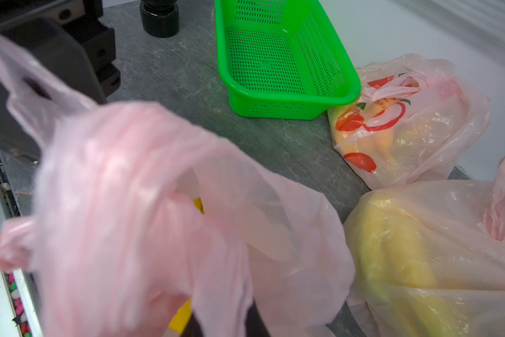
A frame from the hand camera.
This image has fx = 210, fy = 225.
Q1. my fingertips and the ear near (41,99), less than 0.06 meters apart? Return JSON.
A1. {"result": false}

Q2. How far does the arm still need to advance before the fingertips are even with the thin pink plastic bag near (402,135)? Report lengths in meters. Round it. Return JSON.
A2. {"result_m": 0.24}

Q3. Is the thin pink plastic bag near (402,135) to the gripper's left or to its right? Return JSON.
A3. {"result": "right"}

